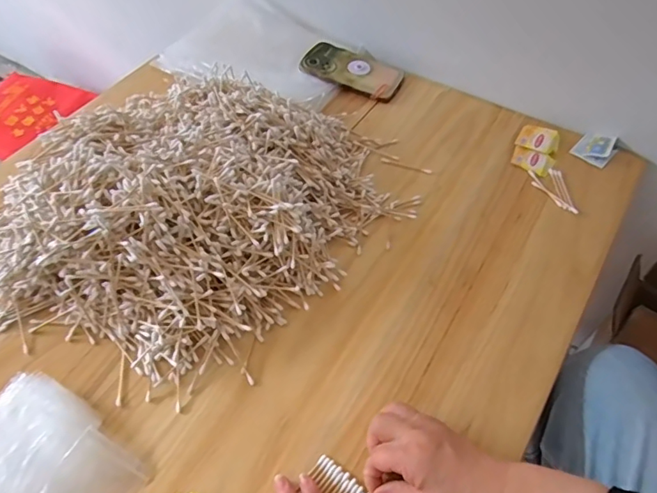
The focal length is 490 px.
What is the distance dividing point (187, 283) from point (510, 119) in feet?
1.709

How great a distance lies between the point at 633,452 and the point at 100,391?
53.1 cm

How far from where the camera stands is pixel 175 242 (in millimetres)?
532

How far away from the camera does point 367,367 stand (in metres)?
0.522

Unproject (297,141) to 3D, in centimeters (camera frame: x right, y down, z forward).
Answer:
(-4.0, -13.5, 63.5)

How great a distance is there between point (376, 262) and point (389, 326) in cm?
8.6

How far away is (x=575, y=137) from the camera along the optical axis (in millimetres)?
695

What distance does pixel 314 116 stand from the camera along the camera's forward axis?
2.263 ft

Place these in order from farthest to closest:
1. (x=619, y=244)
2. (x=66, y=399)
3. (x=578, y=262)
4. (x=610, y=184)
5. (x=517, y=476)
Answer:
(x=619, y=244), (x=610, y=184), (x=578, y=262), (x=66, y=399), (x=517, y=476)

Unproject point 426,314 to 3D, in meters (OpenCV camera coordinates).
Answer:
(0.111, 0.077, 0.561)

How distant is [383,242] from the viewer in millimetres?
617

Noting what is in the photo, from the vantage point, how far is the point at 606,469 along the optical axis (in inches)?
18.59

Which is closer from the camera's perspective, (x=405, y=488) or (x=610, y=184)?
(x=405, y=488)

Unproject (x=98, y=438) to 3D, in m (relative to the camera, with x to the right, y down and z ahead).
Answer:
(-0.219, 0.183, 0.470)

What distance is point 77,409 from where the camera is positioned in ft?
1.591

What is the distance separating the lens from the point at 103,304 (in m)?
0.542

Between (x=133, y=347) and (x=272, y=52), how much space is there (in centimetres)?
52.9

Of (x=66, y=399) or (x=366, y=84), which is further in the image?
(x=366, y=84)

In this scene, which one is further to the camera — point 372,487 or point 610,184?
point 610,184

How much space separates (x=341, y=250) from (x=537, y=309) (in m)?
0.235

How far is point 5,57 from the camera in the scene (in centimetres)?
164.8

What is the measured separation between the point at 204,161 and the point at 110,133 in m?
0.145

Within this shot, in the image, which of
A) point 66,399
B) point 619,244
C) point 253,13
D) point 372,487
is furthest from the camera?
point 253,13
